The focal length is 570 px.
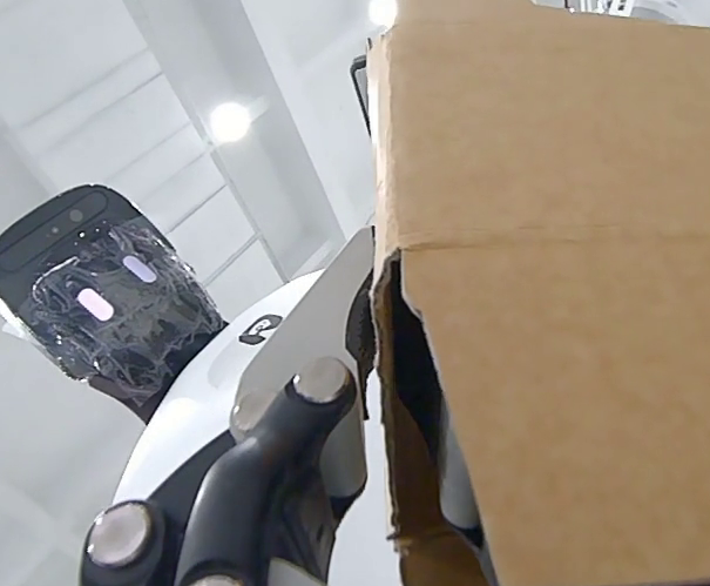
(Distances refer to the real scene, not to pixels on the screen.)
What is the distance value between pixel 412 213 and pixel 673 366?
45 mm

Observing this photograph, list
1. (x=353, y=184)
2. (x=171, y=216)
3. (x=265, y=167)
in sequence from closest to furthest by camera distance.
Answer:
(x=171, y=216) < (x=265, y=167) < (x=353, y=184)

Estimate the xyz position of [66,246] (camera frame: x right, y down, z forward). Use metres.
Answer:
(-0.257, -0.042, 0.539)

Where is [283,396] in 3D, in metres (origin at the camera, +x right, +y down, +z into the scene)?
(-0.011, 0.016, 0.091)

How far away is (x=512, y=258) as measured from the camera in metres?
0.084

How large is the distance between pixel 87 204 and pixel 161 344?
0.146 metres

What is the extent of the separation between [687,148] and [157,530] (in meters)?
0.107

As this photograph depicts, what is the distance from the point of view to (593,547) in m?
0.060

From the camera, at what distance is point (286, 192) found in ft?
14.091

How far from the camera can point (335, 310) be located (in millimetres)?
107

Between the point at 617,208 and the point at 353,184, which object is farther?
the point at 353,184

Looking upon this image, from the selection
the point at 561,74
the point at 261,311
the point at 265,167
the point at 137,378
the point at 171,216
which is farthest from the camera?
the point at 265,167

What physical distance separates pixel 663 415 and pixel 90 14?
3.483m

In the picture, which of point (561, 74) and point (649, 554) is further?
point (561, 74)

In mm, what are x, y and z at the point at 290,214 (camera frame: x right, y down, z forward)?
(-507, -587, 4368)

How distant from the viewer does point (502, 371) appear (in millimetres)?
73

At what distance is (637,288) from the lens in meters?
0.078

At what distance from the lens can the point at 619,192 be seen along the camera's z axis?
3.61 inches

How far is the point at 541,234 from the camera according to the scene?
87 millimetres

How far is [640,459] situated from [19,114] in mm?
3298

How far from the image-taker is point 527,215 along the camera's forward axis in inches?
3.53

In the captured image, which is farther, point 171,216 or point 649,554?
point 171,216

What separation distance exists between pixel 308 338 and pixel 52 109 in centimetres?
329.0
